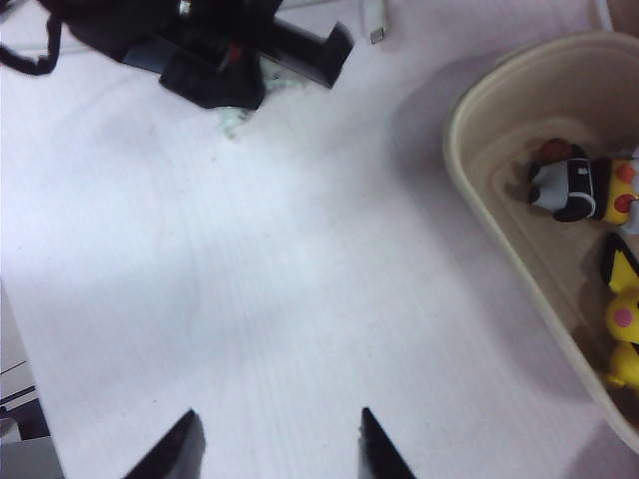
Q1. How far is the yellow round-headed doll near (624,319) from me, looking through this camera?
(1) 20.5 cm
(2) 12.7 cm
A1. (1)

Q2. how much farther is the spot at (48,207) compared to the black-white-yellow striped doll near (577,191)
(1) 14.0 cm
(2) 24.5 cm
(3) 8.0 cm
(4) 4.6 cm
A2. (4)

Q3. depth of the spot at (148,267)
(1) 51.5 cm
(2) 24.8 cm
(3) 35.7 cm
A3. (2)

